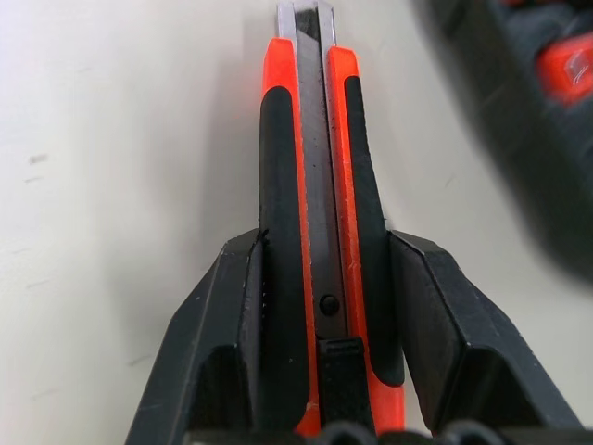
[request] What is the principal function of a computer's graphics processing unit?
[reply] Rendering images and graphics
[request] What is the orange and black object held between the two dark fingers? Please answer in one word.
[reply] Knife
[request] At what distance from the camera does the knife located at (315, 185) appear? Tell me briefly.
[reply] It's about 9.4cm away.
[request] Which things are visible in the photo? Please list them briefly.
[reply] Utility knife, black gripper fingers, blurry dark object, pale surface
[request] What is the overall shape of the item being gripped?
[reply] It is long, narrow and mostly straight.
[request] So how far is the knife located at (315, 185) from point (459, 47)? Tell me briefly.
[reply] 7.2cm or so.
